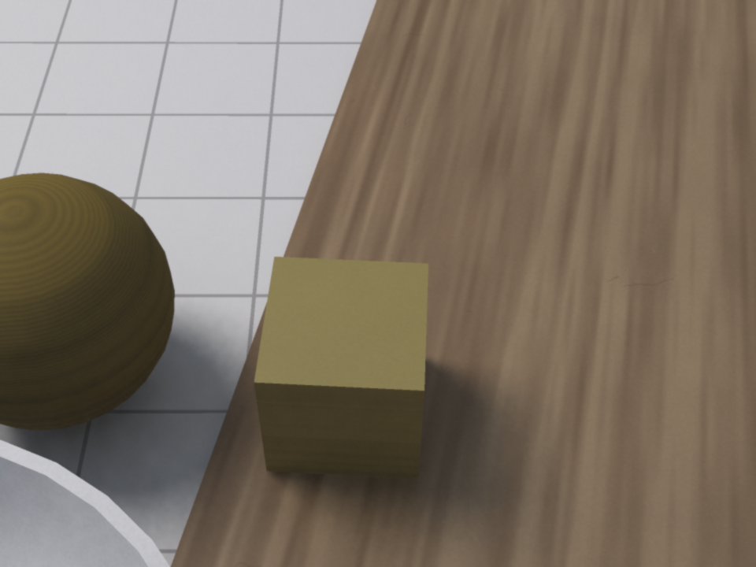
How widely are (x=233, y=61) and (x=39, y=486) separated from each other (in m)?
0.180

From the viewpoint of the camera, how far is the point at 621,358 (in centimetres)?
25.9

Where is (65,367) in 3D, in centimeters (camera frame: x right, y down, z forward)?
(-6.3, 1.7, 21.3)

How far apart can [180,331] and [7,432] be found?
0.047 meters

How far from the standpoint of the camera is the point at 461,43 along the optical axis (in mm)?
342

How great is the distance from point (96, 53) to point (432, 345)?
0.521 ft

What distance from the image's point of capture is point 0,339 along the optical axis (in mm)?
208

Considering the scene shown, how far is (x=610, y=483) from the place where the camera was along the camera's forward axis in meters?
0.236

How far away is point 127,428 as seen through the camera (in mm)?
248

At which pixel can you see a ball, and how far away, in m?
(75, 301), 0.211 m

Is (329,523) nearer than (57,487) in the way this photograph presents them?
No

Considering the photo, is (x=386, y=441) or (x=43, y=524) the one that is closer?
(x=43, y=524)

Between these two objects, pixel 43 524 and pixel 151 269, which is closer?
pixel 43 524

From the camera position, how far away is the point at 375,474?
23.6cm

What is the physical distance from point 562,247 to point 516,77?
0.238ft

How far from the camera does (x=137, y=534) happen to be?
185mm

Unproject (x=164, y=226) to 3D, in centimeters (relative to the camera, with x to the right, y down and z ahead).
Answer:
(-5.8, -1.6, 29.1)

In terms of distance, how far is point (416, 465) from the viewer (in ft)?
0.763
